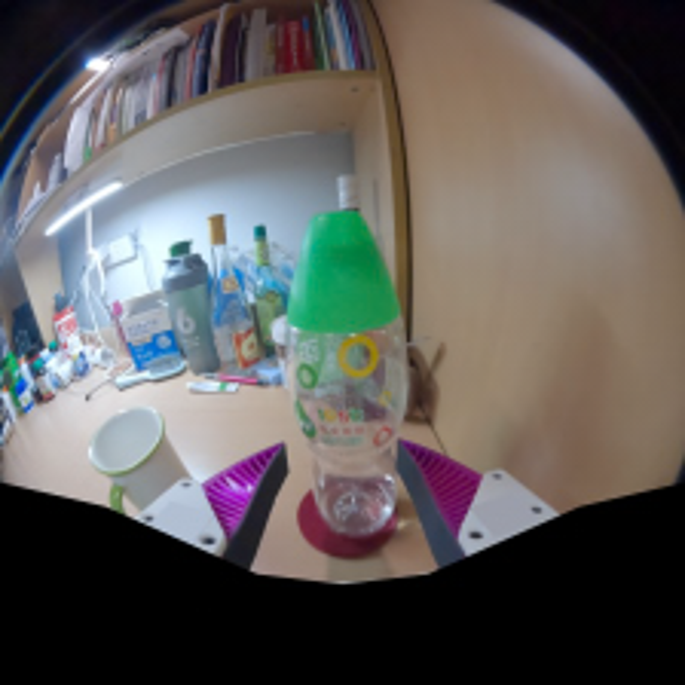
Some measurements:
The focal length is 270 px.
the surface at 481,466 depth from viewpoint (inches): 7.6
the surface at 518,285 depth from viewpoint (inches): 5.5
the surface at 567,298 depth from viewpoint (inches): 3.9
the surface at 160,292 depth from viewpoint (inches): 17.8
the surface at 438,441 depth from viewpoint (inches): 11.2
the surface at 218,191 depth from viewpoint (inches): 22.6
